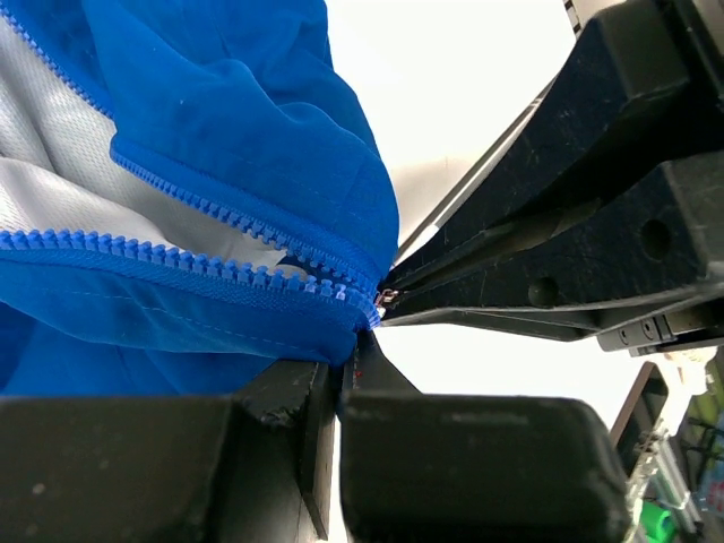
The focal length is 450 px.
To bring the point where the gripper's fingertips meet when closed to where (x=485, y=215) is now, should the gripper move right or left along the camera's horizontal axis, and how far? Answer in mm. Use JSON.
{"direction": "right", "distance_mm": 40}

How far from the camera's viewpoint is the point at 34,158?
8.33 inches

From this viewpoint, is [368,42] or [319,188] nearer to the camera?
[319,188]

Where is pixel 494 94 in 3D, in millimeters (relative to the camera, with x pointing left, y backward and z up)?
(-131, -436, 179)

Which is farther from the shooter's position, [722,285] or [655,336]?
[655,336]

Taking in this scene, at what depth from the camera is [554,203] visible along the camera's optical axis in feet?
0.35

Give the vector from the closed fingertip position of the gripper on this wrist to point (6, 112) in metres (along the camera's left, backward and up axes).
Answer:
(0.162, -0.058, 0.094)

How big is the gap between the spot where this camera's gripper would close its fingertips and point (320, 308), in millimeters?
49

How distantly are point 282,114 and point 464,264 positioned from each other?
0.07 metres

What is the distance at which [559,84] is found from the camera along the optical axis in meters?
0.09

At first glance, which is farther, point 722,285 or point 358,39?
point 358,39

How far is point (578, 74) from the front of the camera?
88 millimetres

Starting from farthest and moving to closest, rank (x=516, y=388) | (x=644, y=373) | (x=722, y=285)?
(x=644, y=373), (x=516, y=388), (x=722, y=285)

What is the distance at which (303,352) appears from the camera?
0.345 ft

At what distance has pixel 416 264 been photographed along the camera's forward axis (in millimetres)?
143

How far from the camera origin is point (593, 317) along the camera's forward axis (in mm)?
137

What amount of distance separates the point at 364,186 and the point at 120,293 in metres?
0.07

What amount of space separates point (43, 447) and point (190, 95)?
0.12 meters

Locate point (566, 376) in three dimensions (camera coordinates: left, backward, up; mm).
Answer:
(-244, -528, -120)

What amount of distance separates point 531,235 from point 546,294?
0.054ft

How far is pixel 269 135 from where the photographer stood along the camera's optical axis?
4.79 inches

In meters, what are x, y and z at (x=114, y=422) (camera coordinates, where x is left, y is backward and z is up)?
(0.018, -0.033, -0.011)

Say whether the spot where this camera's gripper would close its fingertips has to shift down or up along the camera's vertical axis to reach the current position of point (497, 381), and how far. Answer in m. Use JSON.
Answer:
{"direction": "down", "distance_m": 0.092}

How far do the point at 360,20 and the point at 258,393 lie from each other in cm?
34.1

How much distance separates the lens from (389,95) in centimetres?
36.2

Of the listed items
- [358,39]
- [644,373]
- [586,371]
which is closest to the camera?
[358,39]

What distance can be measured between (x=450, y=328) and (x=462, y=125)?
0.19 metres
